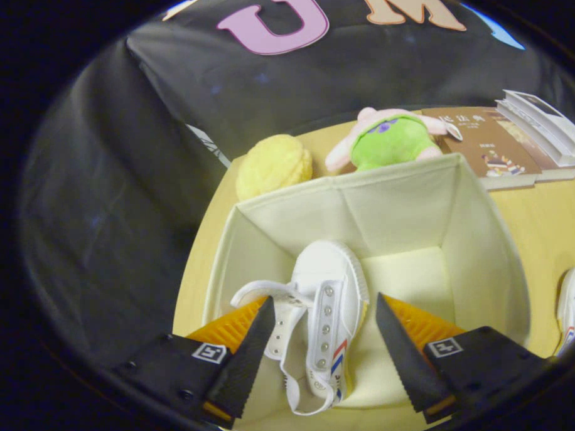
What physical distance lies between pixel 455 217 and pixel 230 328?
0.664ft

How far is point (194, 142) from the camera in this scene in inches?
29.65

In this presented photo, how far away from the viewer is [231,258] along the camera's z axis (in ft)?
0.562

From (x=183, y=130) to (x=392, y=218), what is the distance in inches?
33.85

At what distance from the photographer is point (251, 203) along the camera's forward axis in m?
0.188

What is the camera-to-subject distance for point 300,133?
2.349 feet

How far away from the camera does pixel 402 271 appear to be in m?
0.211

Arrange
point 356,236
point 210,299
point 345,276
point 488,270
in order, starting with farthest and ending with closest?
point 356,236 → point 345,276 → point 210,299 → point 488,270

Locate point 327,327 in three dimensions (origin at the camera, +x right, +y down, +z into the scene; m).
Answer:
(0.028, 0.105, 0.142)

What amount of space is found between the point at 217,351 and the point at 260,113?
774 mm

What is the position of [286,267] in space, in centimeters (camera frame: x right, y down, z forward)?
(-0.3, 7.1, 24.0)

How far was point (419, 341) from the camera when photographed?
2.48 inches

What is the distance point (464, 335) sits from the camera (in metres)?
0.047

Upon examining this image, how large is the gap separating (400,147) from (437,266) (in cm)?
19.3

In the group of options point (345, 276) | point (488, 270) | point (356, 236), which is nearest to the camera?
point (488, 270)

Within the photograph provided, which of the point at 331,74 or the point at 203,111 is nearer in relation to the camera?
the point at 331,74

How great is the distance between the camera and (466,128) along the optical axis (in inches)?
10.02

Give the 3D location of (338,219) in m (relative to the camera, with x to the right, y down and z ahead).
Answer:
(0.047, 0.005, 0.187)

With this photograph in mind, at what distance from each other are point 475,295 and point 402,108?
689 millimetres

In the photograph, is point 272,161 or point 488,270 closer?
point 488,270

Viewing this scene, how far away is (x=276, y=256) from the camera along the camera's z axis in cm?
22.8

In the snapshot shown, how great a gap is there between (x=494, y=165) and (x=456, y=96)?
18.65 inches

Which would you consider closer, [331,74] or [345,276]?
[345,276]
